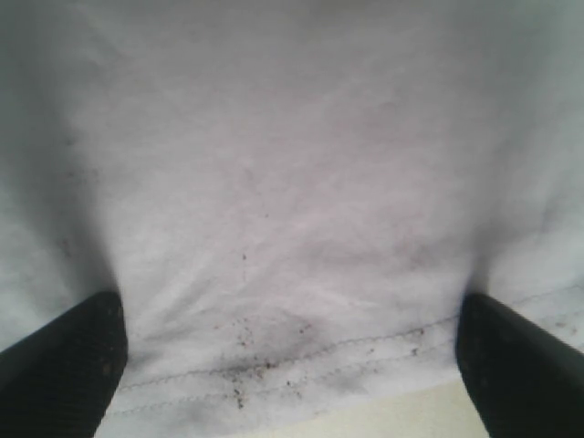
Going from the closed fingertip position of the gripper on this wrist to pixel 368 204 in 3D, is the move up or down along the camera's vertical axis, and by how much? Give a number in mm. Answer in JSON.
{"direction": "up", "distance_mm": 31}

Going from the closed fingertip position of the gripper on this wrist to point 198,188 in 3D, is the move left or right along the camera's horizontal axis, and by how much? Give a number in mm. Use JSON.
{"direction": "left", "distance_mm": 21}

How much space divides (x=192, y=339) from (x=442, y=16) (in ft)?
0.322

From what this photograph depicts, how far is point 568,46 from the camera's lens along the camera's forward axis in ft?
0.331

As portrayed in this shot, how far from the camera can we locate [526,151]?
107mm

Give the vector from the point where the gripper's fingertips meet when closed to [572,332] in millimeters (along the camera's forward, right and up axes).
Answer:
(1, 76, -3)

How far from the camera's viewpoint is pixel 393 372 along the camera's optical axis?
4.80 inches

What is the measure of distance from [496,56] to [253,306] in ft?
0.271

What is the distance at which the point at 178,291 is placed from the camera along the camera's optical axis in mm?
115

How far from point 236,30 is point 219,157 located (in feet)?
0.092

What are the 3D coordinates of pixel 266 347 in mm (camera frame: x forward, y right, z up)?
(119, -6, -38)

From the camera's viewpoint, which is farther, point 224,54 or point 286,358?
point 286,358

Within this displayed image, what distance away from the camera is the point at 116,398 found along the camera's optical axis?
12.0 centimetres

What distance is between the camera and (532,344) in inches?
3.56

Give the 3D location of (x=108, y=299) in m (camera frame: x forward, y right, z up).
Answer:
(0.110, -0.044, -0.024)

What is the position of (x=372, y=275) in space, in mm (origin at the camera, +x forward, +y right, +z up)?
(115, 21, -19)

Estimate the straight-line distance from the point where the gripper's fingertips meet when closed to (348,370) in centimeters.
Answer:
2.1

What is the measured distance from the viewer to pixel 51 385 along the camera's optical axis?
0.086 meters

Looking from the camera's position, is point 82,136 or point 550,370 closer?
point 550,370

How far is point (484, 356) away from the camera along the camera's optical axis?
10.5 cm

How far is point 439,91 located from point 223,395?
0.095 metres

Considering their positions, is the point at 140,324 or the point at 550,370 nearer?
the point at 550,370

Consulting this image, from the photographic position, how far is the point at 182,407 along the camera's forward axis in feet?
0.398

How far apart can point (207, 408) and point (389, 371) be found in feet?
0.163

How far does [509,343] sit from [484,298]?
0.018m
